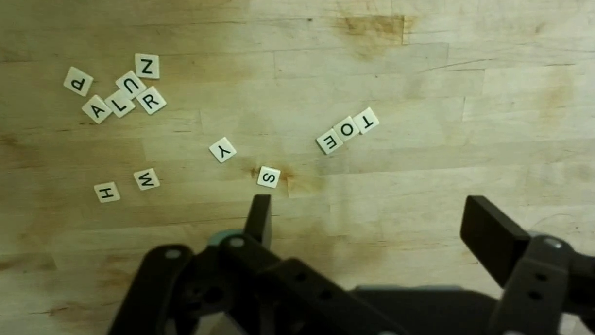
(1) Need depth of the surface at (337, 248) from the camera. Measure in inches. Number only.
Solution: 14.9
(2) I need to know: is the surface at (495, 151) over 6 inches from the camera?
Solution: Yes
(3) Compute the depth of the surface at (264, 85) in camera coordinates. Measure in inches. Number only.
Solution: 12.3
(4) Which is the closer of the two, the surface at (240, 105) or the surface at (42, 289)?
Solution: surface at (240, 105)
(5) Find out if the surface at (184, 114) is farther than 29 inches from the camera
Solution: No
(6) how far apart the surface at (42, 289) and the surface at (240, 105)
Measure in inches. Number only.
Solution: 11.9
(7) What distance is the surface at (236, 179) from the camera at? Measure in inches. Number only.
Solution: 13.5
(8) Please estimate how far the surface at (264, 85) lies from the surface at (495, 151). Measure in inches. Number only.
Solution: 9.0
